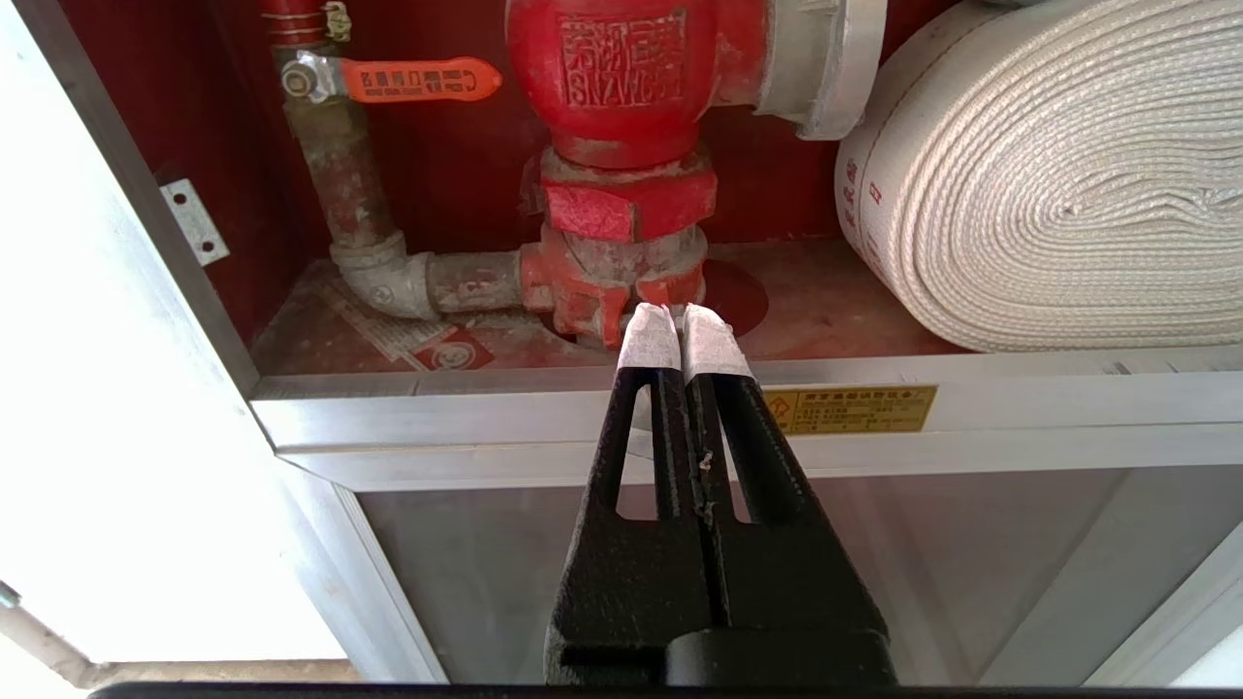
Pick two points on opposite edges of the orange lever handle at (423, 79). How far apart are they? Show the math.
Physical size: about 7.1 cm
Edges: (345, 81), (501, 79)
Size in the image = sqrt((501 - 345)^2 + (81 - 79)^2) = 156 px
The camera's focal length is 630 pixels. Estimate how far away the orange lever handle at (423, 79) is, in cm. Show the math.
Depth = focal length * physical size / size in the image = 630 * 7.1 / 156 = 28.7 cm
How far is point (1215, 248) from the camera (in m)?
0.31
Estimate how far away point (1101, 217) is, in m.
0.31
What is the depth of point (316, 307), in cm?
41.6
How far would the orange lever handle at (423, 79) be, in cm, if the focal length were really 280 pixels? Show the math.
Depth = focal length * physical size / size in the image = 280 * 7.1 / 156 = 12.7 cm
